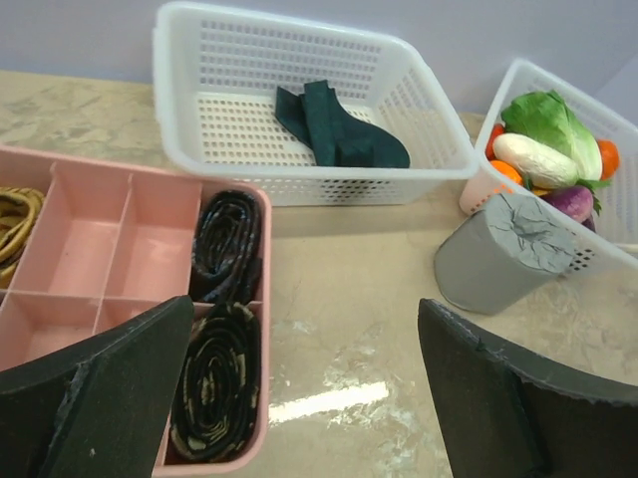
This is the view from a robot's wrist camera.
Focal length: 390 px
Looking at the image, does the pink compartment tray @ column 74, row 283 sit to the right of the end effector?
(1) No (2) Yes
(1)

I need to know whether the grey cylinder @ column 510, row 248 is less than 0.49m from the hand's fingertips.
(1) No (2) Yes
(2)

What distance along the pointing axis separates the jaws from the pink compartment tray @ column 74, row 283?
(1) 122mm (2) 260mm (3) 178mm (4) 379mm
(1)

